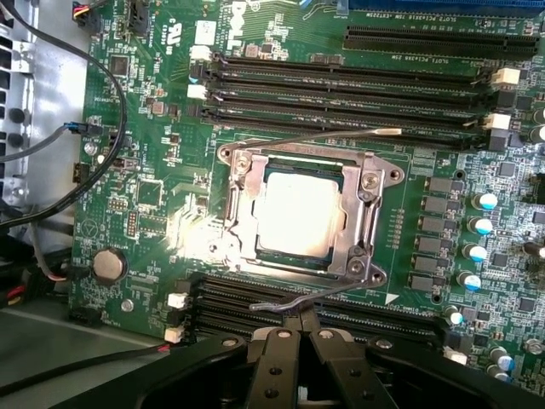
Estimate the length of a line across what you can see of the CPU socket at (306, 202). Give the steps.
Real span ≈ 7.5 cm
Edges: (297, 279), (313, 145)
Span in pixels = √((313 - 297)² + (279 - 145)²) = 135 px
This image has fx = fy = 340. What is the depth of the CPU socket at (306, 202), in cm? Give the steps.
Distance from the camera = focal length · real span / span in pixels = 340 · 7.5 / 135 = 18.9 cm
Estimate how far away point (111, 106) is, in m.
0.205
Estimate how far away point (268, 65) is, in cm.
18.4
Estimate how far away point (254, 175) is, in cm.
18.4
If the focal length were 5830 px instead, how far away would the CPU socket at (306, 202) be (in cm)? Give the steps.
Distance from the camera = focal length · real span / span in pixels = 5830 · 7.5 / 135 = 323.9 cm
